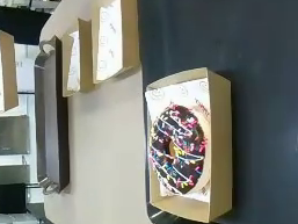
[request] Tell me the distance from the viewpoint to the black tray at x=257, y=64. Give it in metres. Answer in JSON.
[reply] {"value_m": 0.379}
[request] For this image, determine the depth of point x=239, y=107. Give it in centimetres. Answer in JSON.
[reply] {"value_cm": 40.3}
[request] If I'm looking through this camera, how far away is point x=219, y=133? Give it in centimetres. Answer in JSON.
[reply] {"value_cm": 39.5}
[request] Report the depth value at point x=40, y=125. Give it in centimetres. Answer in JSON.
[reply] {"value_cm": 120.9}
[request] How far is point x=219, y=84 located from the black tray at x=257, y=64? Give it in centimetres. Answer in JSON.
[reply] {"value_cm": 4.1}
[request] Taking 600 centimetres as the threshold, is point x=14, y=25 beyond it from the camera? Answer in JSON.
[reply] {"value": false}
